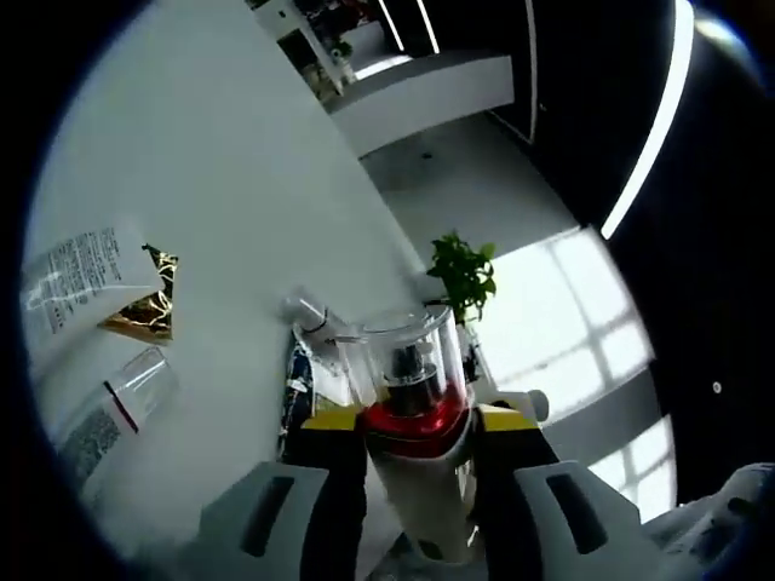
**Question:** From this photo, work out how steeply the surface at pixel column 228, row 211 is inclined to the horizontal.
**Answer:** Approximately 0 deg

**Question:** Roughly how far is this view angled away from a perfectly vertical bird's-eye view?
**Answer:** Approximately 75 deg

